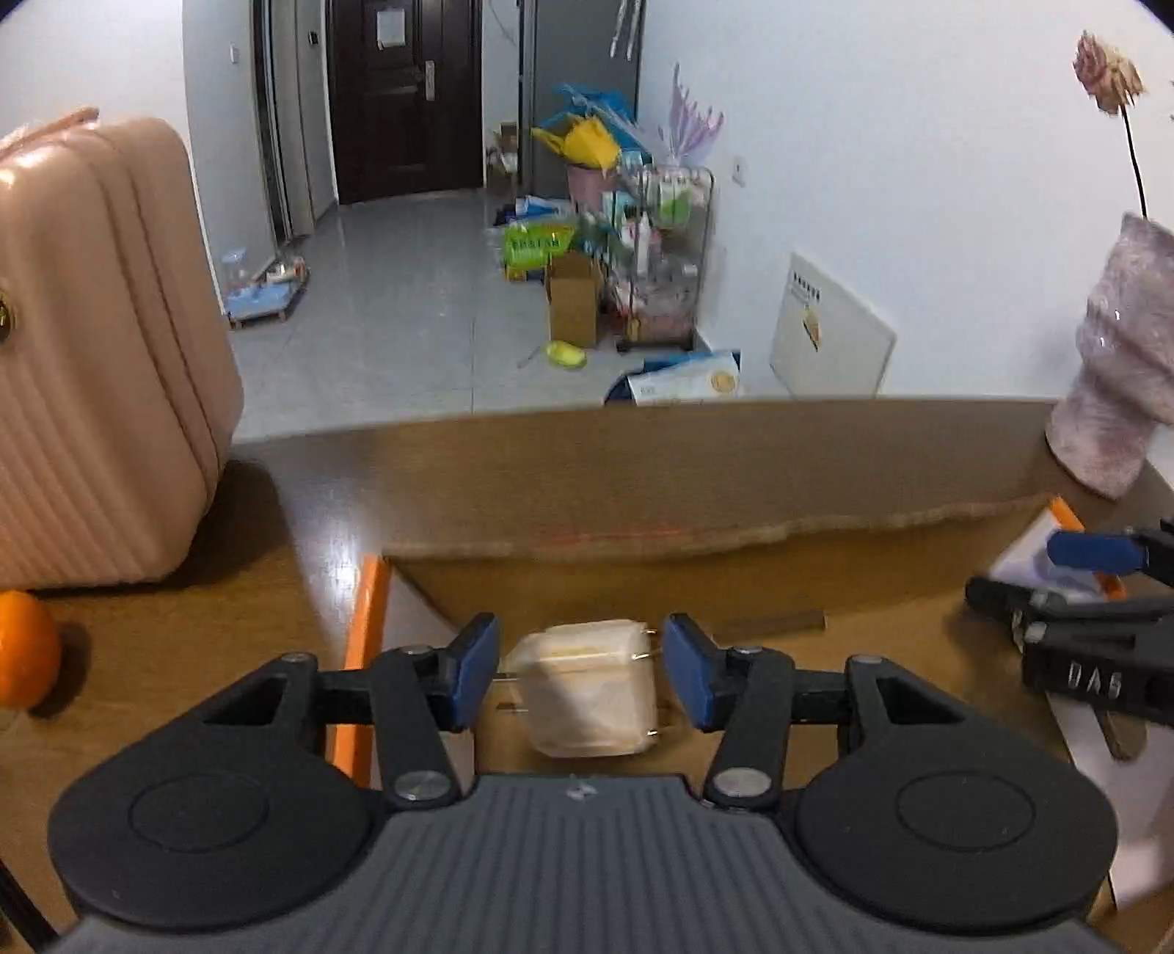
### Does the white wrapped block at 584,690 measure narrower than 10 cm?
Yes.

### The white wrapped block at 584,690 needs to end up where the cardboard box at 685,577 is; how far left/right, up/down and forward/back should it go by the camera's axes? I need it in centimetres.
right by 3.9; up by 3.4; forward by 3.1

